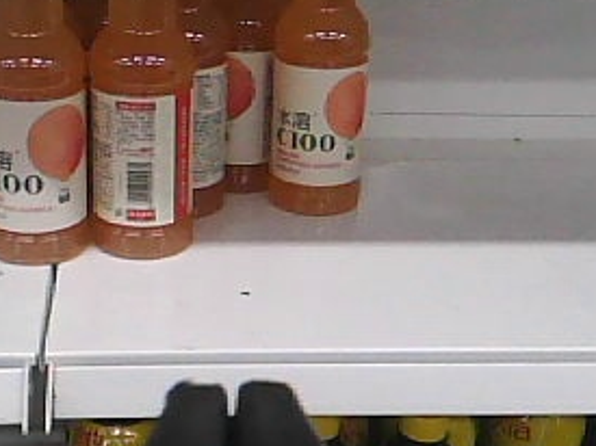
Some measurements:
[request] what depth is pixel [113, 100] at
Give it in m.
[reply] 0.608 m
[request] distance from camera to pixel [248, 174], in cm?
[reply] 75.1 cm
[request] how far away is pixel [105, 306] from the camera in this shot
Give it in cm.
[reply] 59.3 cm
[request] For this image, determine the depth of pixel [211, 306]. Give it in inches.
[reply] 23.7 in
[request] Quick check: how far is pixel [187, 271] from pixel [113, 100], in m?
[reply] 0.112 m
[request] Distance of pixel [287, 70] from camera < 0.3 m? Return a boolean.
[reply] false
